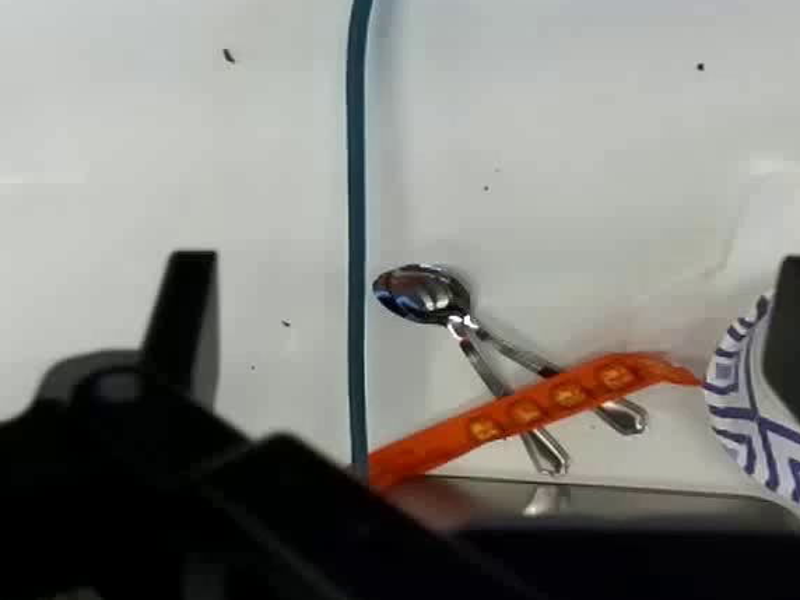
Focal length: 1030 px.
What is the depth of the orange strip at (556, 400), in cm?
57.7
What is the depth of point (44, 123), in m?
0.537
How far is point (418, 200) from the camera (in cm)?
51.1
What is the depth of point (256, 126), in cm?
51.0
